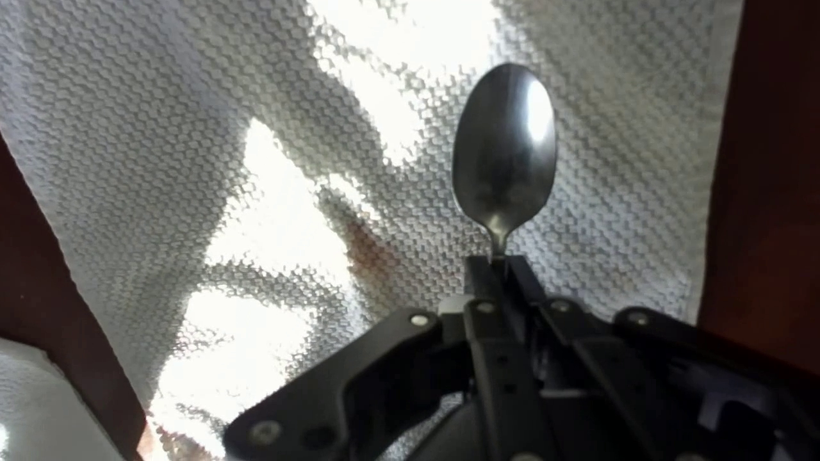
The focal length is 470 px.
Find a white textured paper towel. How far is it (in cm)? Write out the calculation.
Location: (229, 129)
Opposite edges: (54, 229), (704, 229)
Size in pixels = 704 - 54 = 650 px
True size: about 29.2 cm
Depth = focal length * true size / size in pixels = 470 * 29.2 / 650 = 21.1 cm
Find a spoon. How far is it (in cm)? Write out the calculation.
Location: (505, 149)
Opposite edges: (492, 258), (516, 64)
Size in pixels = sqrt((516 - 492)^2 + (258 - 64)^2) = 195 px
True size: about 6.5 cm
Depth = focal length * true size / size in pixels = 470 * 6.5 / 195 = 15.7 cm
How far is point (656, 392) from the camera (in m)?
0.087
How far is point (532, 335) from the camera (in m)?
0.133
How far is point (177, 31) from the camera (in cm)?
17.6
